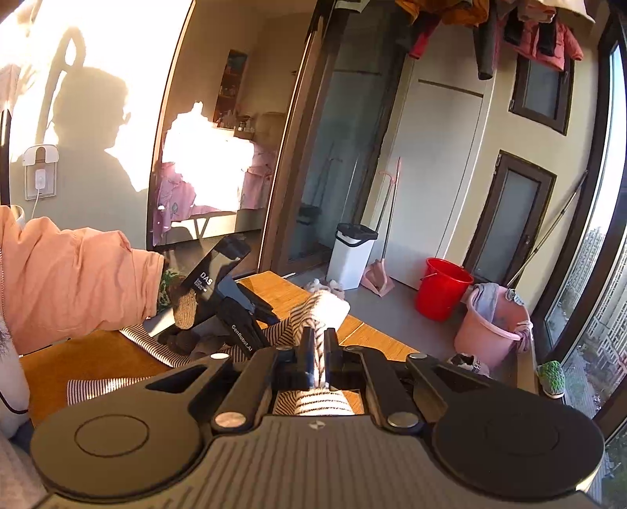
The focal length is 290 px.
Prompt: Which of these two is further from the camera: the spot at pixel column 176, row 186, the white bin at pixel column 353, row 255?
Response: white bin at pixel column 353, row 255

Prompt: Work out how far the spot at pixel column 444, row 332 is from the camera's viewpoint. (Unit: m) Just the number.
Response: 1.64

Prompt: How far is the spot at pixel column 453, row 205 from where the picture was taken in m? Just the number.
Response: 1.83

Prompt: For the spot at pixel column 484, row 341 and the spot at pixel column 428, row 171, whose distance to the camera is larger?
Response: spot at pixel column 428, row 171

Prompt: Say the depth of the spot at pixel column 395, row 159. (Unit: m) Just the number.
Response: 1.98

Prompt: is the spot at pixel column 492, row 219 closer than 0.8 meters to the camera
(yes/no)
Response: No.

